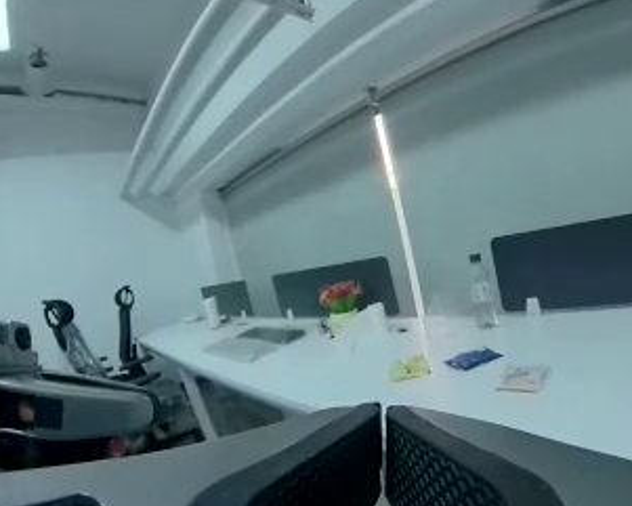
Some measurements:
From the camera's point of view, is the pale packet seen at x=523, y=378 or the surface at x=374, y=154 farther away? The more distant is the surface at x=374, y=154.
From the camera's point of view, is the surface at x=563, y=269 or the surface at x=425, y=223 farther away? The more distant is the surface at x=425, y=223.
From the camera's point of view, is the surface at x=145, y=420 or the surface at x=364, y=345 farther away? The more distant is the surface at x=364, y=345.
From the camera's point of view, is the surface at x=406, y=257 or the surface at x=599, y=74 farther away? The more distant is the surface at x=406, y=257.
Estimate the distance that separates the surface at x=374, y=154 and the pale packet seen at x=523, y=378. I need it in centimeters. ~125.7 cm
